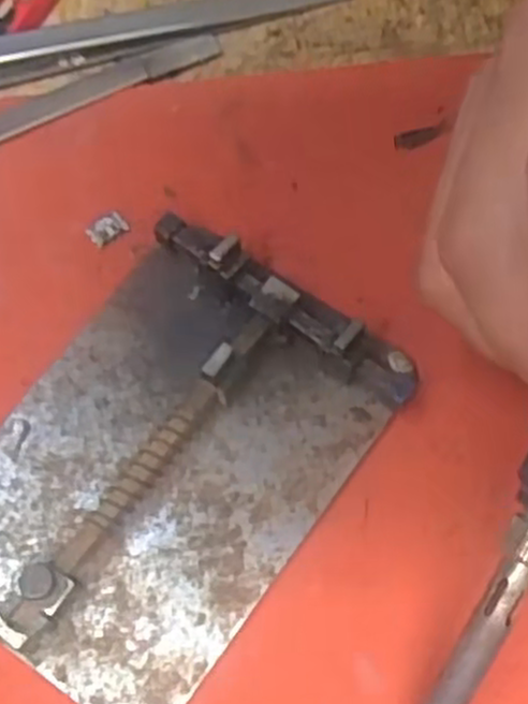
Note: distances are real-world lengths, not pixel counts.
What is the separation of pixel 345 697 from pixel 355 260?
11.7 cm

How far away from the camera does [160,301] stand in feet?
0.74

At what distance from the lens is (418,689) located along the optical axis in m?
0.19

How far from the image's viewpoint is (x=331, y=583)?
19.7 cm

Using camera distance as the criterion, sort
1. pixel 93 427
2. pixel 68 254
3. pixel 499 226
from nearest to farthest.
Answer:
pixel 499 226 < pixel 93 427 < pixel 68 254

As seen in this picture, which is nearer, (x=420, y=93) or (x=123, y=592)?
(x=123, y=592)

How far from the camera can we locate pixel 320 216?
0.24 metres

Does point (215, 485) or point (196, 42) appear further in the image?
point (196, 42)

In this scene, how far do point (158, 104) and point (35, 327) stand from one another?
0.257 feet

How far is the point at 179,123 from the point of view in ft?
0.84

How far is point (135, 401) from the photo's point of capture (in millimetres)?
216

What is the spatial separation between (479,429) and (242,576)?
0.07m

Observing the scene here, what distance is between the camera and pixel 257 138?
0.25 m

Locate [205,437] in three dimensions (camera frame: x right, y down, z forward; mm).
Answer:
(-15, 22, 211)

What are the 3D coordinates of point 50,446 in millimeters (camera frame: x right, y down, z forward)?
(-54, 24, 209)

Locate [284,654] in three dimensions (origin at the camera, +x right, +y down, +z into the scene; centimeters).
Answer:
(0.5, 7.2, 18.9)

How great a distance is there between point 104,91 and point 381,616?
17.1 cm

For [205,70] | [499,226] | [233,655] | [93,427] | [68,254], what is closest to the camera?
[499,226]

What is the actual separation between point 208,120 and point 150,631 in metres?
0.15

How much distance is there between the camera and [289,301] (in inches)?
8.52

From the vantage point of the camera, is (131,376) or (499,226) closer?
(499,226)

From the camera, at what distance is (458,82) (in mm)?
260

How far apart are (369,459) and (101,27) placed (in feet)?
0.50
